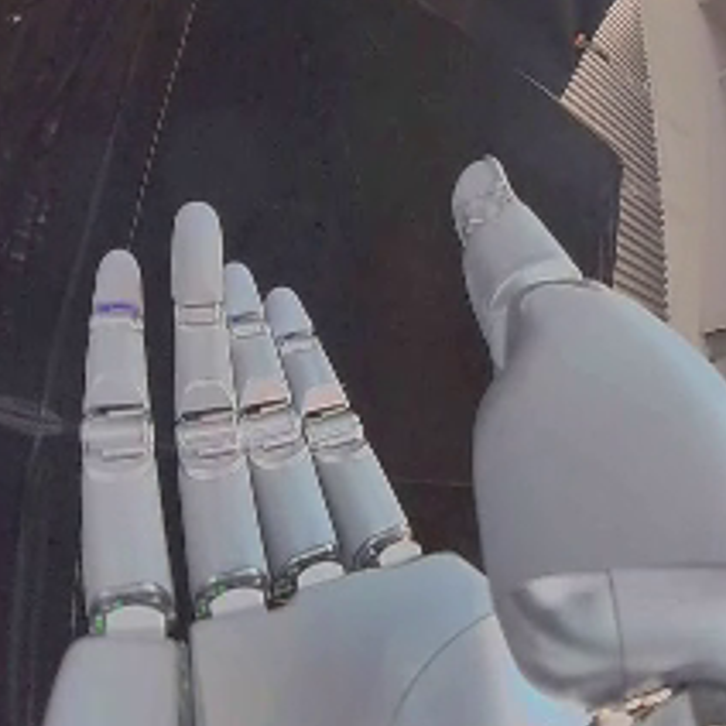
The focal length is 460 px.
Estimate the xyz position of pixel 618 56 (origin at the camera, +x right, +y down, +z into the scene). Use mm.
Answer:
(974, -941, 1426)

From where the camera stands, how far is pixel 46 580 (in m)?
0.63

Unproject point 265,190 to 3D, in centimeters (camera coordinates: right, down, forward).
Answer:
(-17.4, -23.7, 77.4)

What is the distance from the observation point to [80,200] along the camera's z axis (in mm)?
656

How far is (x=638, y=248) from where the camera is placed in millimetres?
1366

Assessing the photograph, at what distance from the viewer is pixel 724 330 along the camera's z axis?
1476 mm

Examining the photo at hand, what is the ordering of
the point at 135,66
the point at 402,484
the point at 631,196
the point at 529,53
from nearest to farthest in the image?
1. the point at 135,66
2. the point at 402,484
3. the point at 529,53
4. the point at 631,196

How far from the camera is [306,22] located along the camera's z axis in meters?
0.79

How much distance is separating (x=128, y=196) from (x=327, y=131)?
0.37 meters

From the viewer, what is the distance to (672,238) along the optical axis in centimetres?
152.5

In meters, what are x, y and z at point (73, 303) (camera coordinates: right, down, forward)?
(-0.463, -0.063, 0.662)

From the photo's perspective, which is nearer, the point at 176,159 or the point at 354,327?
the point at 176,159

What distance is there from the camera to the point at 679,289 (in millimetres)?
1509

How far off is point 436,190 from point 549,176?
0.35m

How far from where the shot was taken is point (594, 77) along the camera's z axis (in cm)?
134.1

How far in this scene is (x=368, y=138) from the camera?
2.772 ft

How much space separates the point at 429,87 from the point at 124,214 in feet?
2.08

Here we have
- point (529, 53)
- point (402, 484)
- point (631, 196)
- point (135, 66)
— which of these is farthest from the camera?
point (631, 196)

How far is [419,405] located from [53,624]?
2.384 feet

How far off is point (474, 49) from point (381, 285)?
0.52m

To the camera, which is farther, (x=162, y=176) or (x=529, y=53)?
(x=529, y=53)

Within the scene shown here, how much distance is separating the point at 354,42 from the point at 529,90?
474mm

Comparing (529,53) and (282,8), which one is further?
(529,53)
